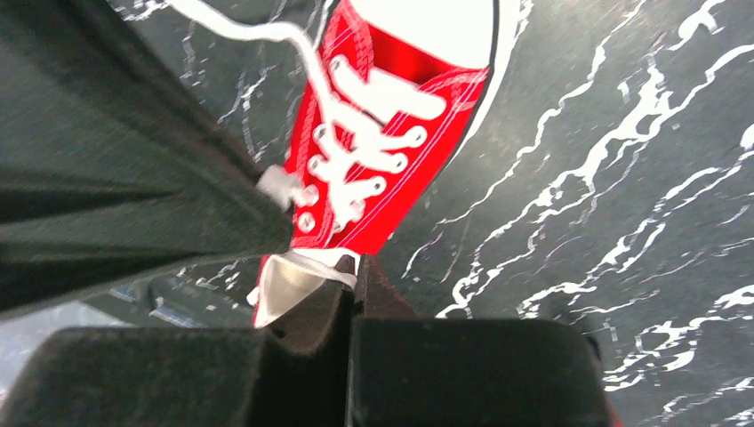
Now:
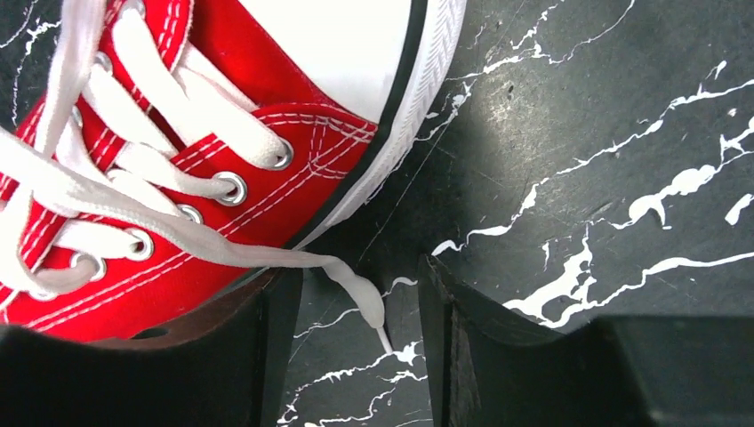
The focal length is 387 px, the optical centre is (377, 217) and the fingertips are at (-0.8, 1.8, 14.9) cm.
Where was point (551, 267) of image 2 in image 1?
[631, 98]
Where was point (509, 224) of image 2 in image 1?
[589, 81]
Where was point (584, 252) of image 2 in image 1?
[653, 77]
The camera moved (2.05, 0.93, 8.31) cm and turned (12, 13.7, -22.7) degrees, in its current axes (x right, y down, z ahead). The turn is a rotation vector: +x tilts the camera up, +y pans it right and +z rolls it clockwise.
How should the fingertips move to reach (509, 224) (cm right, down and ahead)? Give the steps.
Same point in image 1: (589, 81)
Lens distortion: small, but the shift is too small to rely on once the turn is undone
Depth by eye ≈ 14.3 cm
Right of the camera = (x - centre x) × depth / focal length = (509 - 377) × 14.3 / 387 = 4.9 cm
Down from the camera = (y - centre y) × depth / focal length = (224 - 217) × 14.3 / 387 = 0.3 cm
Offset = (right, down, depth) - fingertips = (4.9, 0.3, 14.3) - (-0.8, 1.8, 14.9) = (5.7, -1.5, -0.6) cm
Is that point where the fingertips would close? no
